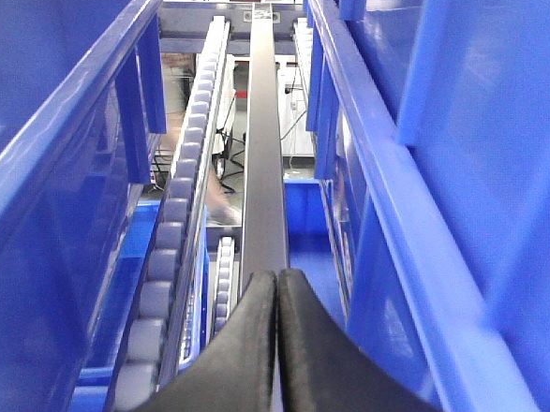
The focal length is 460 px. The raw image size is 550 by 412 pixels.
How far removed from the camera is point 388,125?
23.4 cm

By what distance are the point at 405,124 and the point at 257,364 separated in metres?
0.163

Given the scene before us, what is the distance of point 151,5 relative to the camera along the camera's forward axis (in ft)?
1.337

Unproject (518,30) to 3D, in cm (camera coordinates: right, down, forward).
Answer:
(7.1, -5.1, 13.4)

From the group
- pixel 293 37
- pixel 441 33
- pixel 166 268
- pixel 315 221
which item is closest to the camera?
pixel 441 33

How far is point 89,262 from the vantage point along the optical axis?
0.316 metres

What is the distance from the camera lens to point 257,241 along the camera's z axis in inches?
15.34

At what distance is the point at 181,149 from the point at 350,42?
0.797 feet

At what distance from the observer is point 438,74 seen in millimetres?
194

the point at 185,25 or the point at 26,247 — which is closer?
the point at 26,247

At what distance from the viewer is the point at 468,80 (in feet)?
0.547

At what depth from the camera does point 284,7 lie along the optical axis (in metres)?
0.969

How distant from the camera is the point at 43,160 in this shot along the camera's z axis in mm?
205

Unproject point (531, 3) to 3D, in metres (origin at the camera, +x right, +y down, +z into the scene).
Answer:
(0.071, -0.056, 0.127)

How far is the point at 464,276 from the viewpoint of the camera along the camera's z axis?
0.148 metres

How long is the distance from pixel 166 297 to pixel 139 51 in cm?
23.7

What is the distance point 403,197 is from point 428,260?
36mm

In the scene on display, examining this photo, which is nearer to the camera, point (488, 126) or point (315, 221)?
point (488, 126)

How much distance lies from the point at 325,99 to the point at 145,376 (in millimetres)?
290

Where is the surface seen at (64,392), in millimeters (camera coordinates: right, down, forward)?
(-126, 112, 285)

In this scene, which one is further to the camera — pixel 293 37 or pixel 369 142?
pixel 293 37

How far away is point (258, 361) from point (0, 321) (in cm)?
16.5

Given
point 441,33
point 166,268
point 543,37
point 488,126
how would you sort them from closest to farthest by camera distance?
1. point 543,37
2. point 488,126
3. point 441,33
4. point 166,268
